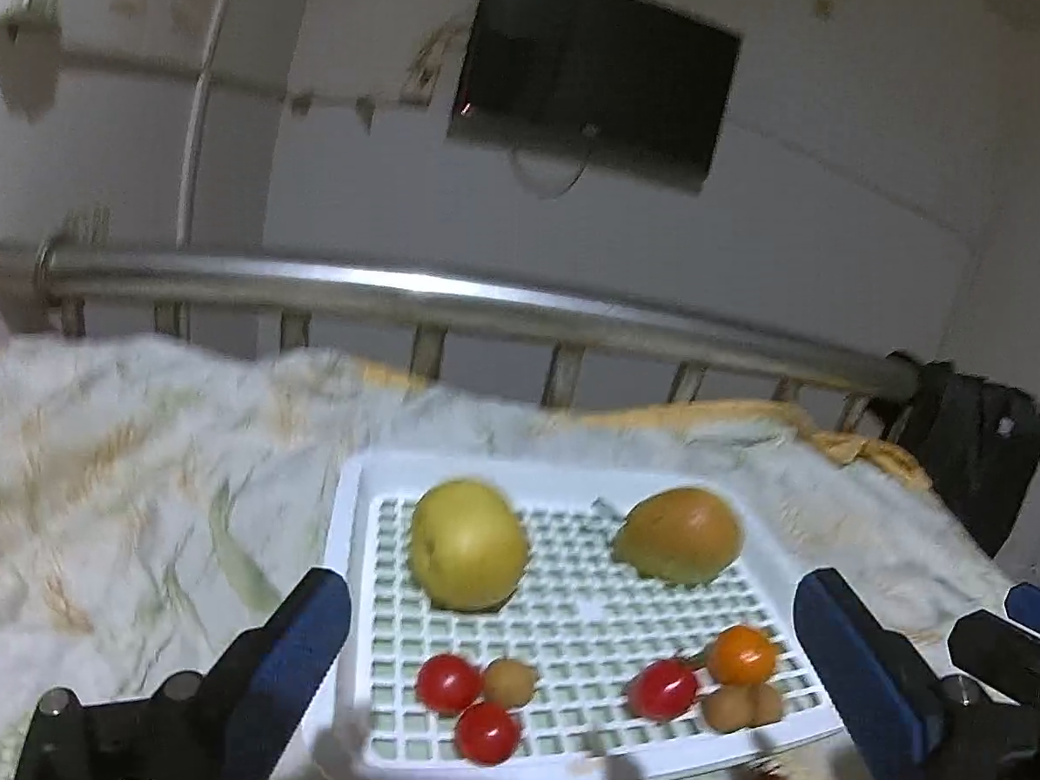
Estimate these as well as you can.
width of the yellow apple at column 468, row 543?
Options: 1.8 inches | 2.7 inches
2.7 inches

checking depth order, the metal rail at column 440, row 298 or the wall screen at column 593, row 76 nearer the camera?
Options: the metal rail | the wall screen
the metal rail

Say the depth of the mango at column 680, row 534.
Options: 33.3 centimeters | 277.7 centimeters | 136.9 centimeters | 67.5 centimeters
33.3 centimeters

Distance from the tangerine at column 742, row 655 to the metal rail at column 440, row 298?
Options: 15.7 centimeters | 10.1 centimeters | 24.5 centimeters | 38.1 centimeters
38.1 centimeters

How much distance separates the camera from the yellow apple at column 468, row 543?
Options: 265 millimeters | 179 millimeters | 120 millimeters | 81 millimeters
265 millimeters

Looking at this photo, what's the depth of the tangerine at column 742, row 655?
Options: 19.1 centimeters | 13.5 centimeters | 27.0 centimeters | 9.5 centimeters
27.0 centimeters

